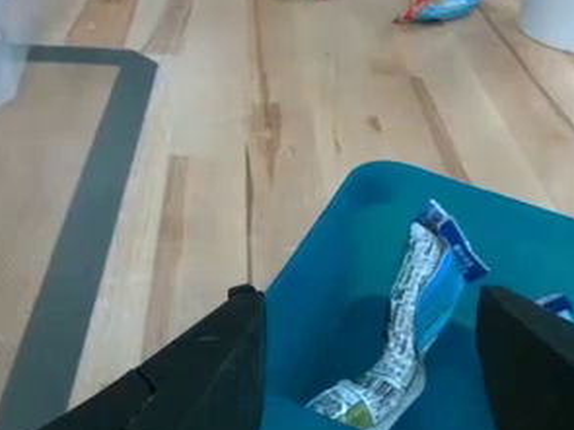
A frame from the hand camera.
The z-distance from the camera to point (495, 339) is 9.5 cm.
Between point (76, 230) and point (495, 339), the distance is 25.7 cm.
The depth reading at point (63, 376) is 25.0 cm.
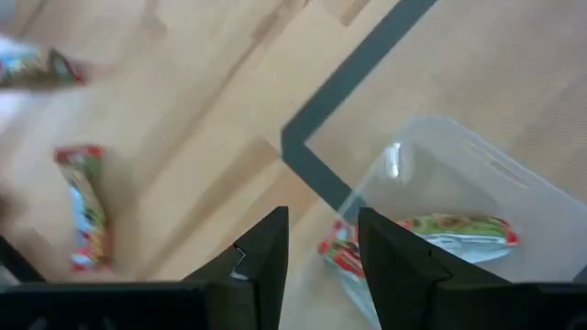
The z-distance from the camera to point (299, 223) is 29.1 cm.
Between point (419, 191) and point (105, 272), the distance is 33.7 cm.
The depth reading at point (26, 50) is 29.7 cm.
